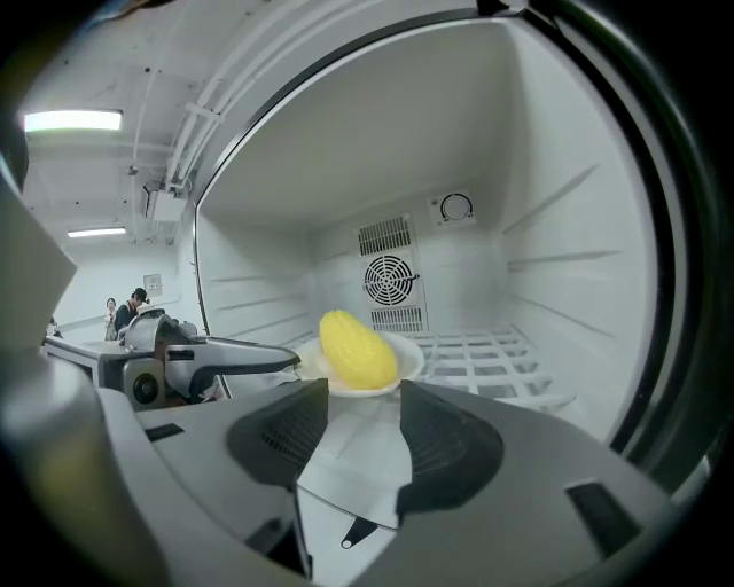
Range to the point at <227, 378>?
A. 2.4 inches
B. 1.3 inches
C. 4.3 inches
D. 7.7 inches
D
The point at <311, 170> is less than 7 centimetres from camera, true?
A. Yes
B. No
B
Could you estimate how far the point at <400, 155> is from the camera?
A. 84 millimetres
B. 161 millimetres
B
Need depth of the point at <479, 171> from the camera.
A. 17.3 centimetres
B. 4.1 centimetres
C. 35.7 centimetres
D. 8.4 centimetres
A
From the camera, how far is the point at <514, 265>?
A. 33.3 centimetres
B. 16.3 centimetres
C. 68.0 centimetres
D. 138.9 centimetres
B
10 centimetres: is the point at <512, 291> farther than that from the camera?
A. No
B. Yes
B
